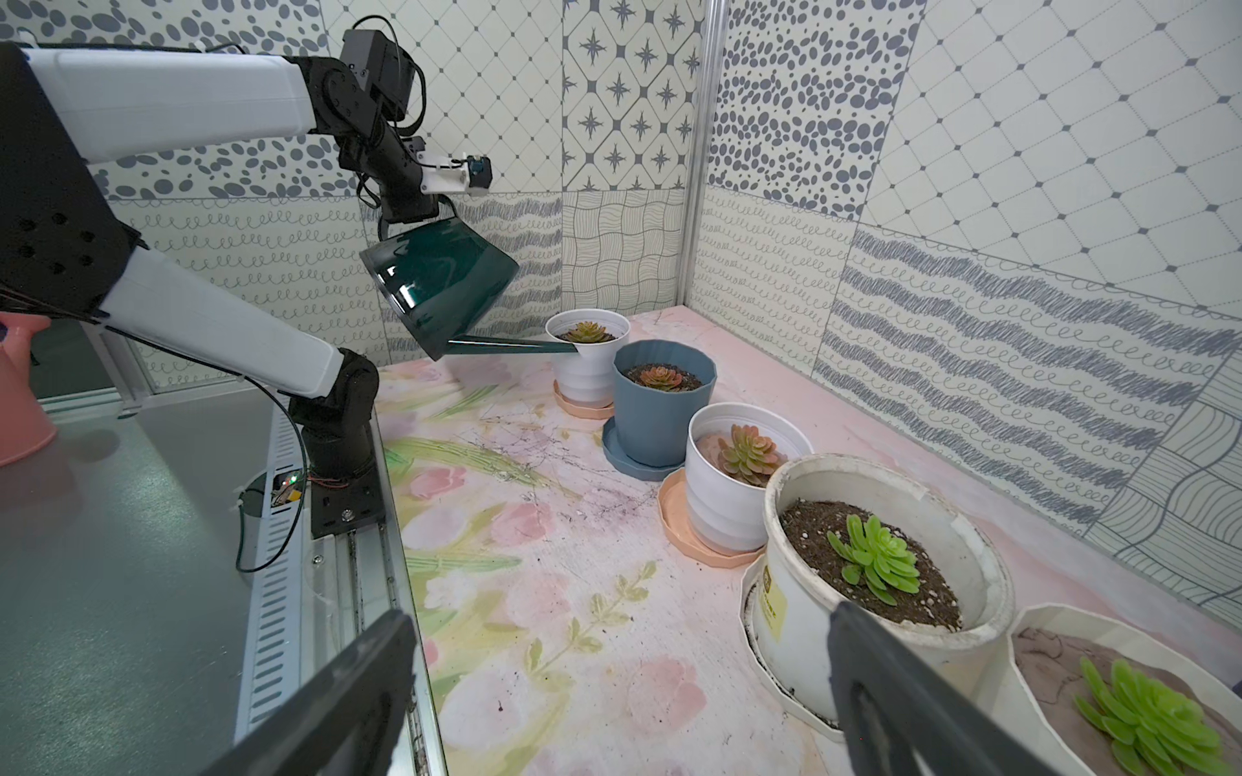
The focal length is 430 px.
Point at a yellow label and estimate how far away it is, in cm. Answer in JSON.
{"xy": [773, 599], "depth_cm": 35.4}
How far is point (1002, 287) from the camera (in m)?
0.570
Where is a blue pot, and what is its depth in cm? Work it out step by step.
Pixel: (653, 413)
Endpoints: (664, 340), (664, 466)
Size in the image = 466 − 340 = 126 px
Real size ≈ 17.0 cm
Depth = focal length × real size ÷ size in the image = 430 × 17.0 ÷ 126 = 58.0 cm
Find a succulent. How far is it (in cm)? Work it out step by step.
Pixel: (882, 561)
Endpoints: (845, 579), (903, 540)
Size in the image = √((903 − 845)² + (579 − 540)²) = 70 px
Real size ≈ 5.2 cm
Depth = focal length × real size ÷ size in the image = 430 × 5.2 ÷ 70 = 31.9 cm
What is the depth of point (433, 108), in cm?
68.8
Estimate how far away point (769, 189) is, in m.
0.847
